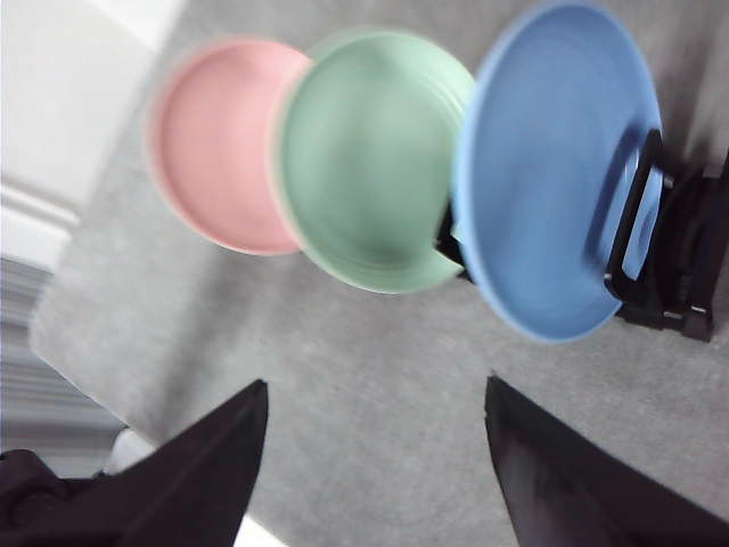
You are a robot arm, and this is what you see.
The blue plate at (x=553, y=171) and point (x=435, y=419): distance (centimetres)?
My estimate is 20.9 centimetres.
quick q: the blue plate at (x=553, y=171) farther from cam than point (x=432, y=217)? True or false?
false
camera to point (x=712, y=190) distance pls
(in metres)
I'd say 0.346 metres.
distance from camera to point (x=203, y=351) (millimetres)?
Point (x=203, y=351) sits about 586 millimetres away.
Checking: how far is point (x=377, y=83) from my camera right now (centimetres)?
41.2 centimetres.
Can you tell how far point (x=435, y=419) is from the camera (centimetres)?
It's roughly 40.8 centimetres from the lens.
